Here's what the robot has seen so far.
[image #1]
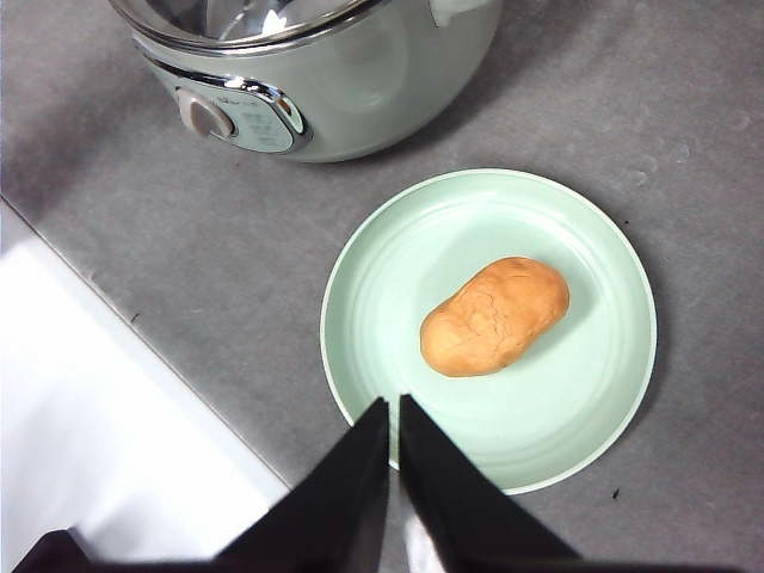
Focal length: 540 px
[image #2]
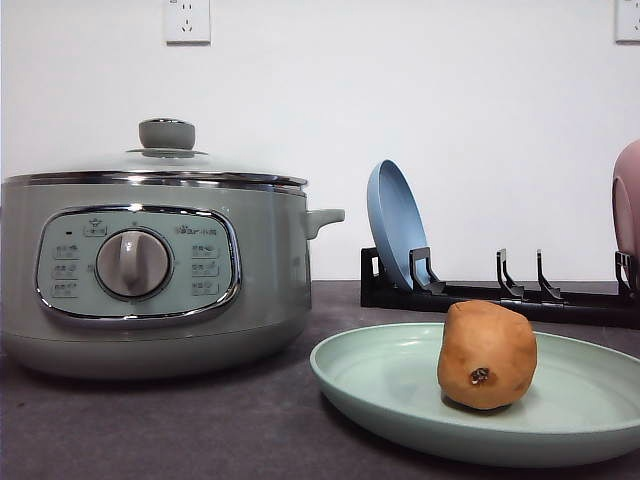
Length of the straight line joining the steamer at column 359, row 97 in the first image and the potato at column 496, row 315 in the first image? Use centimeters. 15.1 centimeters
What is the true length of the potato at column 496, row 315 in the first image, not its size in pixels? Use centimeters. 8.9 centimeters
